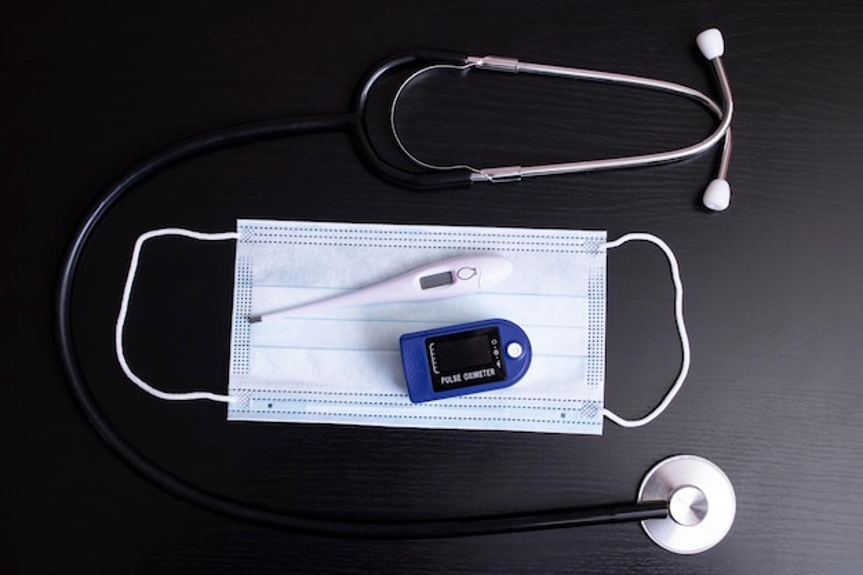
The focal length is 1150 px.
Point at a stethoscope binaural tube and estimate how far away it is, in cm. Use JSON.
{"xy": [575, 167], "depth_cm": 53.9}
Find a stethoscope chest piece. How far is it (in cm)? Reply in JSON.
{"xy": [688, 503], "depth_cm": 52.8}
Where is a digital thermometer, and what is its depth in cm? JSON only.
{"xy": [414, 284], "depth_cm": 53.3}
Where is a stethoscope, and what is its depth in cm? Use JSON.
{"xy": [663, 492], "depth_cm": 53.1}
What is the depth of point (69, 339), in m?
0.54
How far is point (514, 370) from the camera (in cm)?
52.7
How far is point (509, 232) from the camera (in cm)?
54.5
